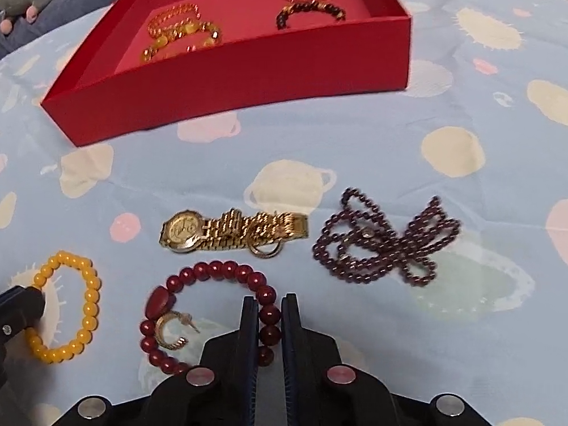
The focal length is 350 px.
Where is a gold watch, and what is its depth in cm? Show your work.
Location: (188, 230)
Edge pixels: (233, 248), (235, 208)
Size in the image = √((235 − 233)² + (248 − 208)²) = 40 px
Real size ≈ 1.9 cm
Depth = focal length × real size / size in the image = 350 × 1.9 / 40 = 16.6 cm
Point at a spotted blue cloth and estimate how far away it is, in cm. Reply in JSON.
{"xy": [559, 126], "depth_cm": 15.6}
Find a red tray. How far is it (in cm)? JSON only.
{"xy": [106, 95], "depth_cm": 19.3}
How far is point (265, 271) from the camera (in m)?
0.152
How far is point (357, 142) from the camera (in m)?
0.178
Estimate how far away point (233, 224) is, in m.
0.161
